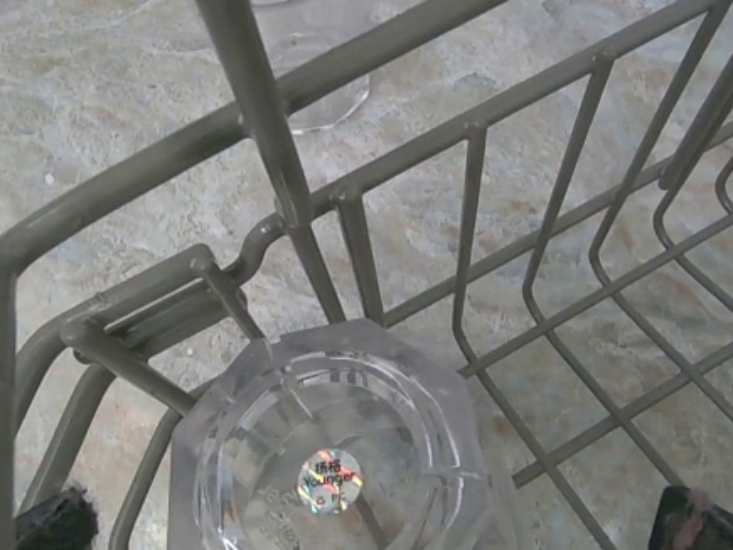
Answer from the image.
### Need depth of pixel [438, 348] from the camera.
~0.273 m

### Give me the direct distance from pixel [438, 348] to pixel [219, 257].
~0.106 m

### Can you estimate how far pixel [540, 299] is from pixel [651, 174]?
~0.083 m

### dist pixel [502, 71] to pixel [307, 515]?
~0.265 m

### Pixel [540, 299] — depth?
~0.279 m

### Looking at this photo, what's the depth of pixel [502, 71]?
~0.331 m

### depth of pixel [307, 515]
~0.126 m

